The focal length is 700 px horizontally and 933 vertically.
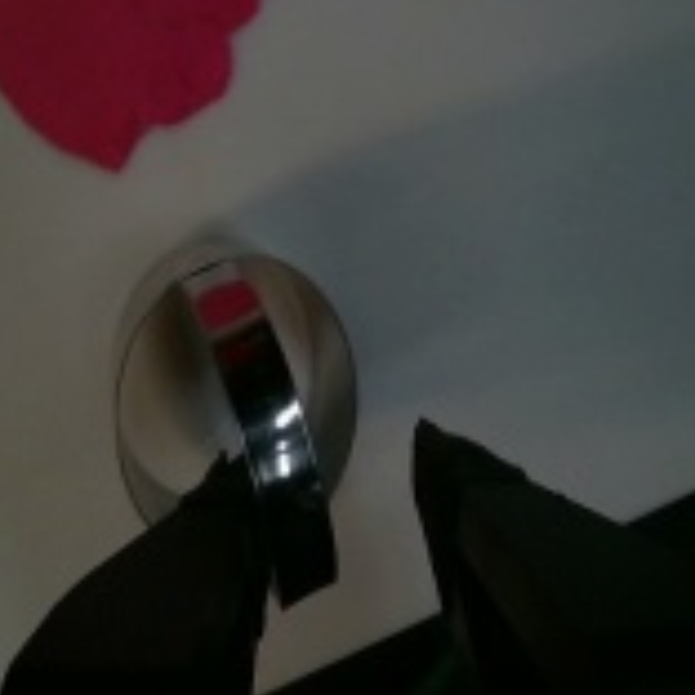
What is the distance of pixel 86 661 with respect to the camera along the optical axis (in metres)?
0.072

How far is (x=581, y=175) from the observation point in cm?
18.7

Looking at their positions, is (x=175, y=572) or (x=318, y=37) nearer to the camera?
(x=175, y=572)

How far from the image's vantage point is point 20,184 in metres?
0.169

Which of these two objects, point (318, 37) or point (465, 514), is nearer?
point (465, 514)

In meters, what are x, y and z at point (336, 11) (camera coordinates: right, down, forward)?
(-0.003, -0.061, 0.173)

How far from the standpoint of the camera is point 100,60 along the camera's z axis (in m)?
0.168

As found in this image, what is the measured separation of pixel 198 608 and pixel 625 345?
5.90 inches

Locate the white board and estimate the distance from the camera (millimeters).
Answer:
[585,135], 185 millimeters

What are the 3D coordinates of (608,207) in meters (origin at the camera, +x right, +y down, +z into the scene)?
(0.068, -0.028, 0.189)

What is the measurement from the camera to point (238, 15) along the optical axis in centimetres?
17.0

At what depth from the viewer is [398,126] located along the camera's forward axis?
0.179 meters

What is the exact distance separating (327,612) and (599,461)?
84 millimetres

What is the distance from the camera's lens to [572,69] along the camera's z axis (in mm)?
182

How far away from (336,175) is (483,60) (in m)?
0.042

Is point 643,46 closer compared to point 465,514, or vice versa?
point 465,514

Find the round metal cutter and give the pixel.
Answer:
(242,367)

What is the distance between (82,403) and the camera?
0.180 m

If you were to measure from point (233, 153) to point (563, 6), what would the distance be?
8.6cm
